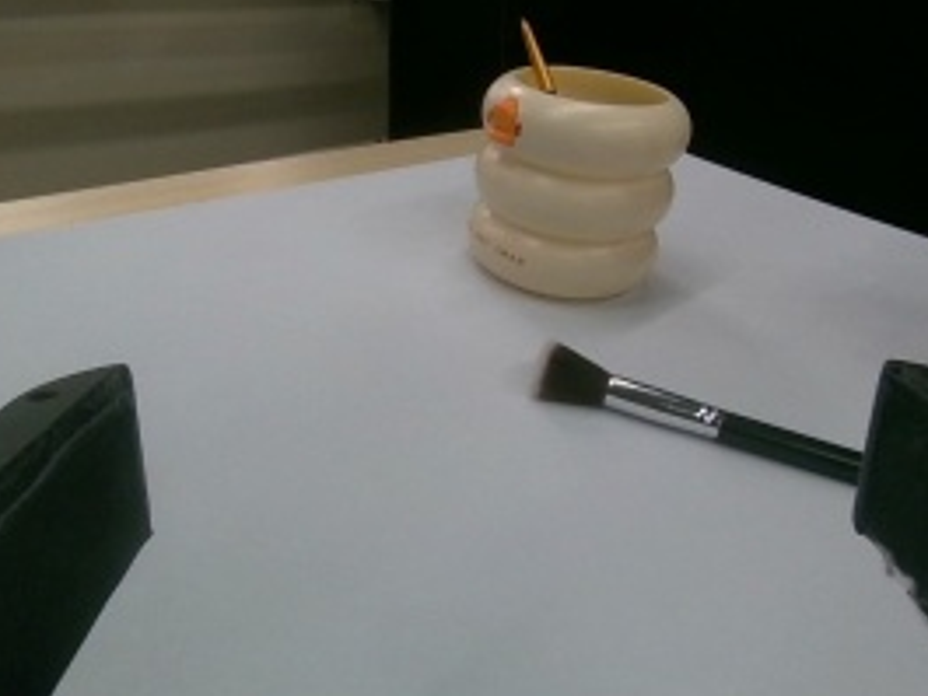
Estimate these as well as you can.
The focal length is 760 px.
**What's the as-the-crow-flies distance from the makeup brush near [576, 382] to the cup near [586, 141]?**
approx. 0.112 m

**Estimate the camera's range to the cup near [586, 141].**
approx. 0.340 m

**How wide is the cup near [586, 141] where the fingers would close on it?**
approx. 0.096 m

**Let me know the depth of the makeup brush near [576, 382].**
approx. 0.306 m

